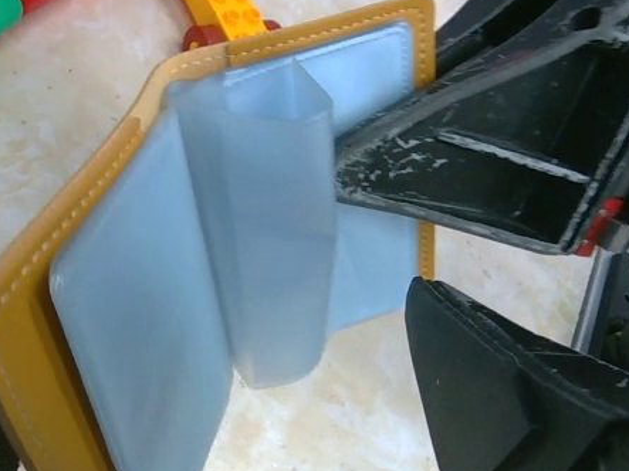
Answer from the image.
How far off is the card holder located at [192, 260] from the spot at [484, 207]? 9.5 cm.
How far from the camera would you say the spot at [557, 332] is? 46.5 cm.
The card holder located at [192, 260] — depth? 14.0 cm.
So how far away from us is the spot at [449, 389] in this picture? 12.6 cm.
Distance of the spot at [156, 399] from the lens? 11.5 cm.
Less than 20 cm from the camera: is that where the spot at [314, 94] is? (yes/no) Yes.
